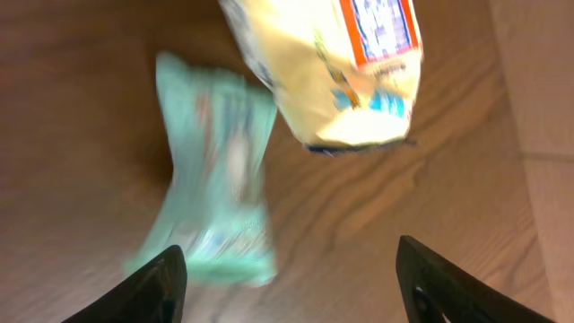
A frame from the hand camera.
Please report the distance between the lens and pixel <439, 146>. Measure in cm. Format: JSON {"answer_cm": 29.2}
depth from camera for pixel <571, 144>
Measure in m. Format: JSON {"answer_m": 0.324}
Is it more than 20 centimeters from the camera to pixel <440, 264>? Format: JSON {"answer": false}
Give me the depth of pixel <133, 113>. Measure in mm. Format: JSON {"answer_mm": 171}
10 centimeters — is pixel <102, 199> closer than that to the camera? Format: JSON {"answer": false}
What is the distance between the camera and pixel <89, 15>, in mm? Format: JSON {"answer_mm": 158}
